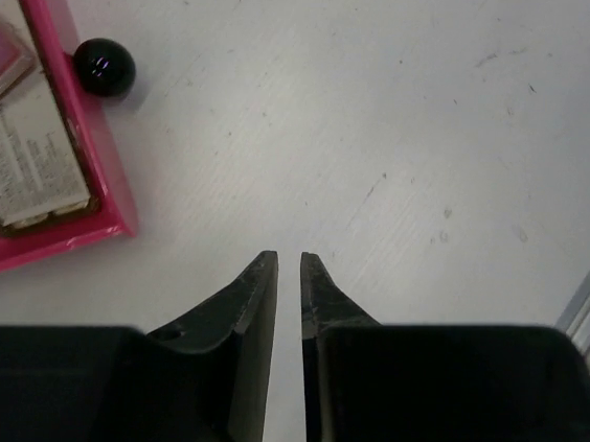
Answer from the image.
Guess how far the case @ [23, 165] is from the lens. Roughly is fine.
about 22 cm
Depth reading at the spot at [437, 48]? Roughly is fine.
about 26 cm
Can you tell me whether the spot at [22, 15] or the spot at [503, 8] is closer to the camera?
the spot at [22, 15]
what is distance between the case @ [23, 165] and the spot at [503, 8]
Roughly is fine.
about 30 cm
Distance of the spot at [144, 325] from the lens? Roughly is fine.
about 25 cm
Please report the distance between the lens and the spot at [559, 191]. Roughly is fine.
about 27 cm
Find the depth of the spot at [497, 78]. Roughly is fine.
about 26 cm
